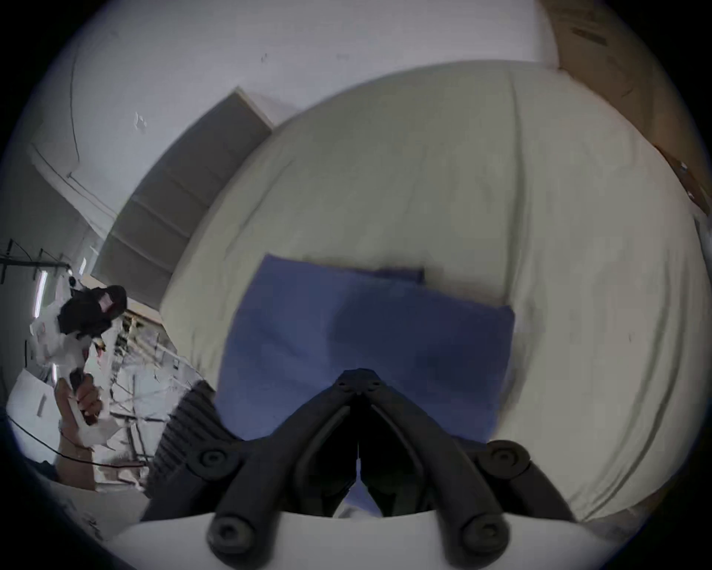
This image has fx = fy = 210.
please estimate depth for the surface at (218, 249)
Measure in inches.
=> around 16.3 in
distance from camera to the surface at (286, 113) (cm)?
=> around 89.3 cm
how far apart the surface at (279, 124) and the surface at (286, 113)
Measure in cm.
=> around 14.0 cm
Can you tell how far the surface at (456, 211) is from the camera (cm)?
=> around 17.5 cm
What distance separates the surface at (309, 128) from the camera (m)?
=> around 0.491 m
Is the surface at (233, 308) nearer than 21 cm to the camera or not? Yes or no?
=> no
